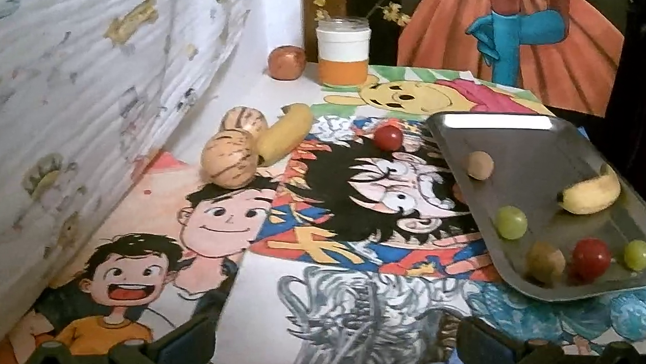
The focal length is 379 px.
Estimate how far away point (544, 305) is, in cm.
22.3
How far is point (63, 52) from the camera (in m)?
0.17
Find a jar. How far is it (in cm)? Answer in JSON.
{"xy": [344, 51], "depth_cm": 53.4}
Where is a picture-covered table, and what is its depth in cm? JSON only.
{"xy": [251, 298], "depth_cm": 22.0}
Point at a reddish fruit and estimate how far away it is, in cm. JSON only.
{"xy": [286, 63], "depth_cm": 57.9}
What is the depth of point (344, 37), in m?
0.52
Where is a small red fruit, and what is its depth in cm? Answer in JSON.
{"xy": [388, 136], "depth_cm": 38.3}
